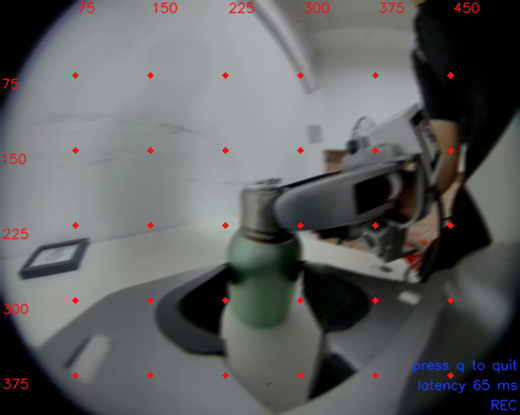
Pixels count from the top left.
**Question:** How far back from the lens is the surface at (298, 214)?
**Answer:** 6.8 cm

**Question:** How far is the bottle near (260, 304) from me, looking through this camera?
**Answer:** 9.9 cm

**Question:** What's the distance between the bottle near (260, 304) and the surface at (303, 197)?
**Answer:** 10.8 cm

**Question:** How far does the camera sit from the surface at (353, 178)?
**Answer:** 5.6 cm

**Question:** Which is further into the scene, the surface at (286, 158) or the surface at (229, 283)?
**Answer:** the surface at (286, 158)

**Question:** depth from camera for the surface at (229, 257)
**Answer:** 10.4 cm

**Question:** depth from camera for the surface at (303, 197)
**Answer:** 6.5 cm

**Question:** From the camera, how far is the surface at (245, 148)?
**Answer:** 50.1 cm

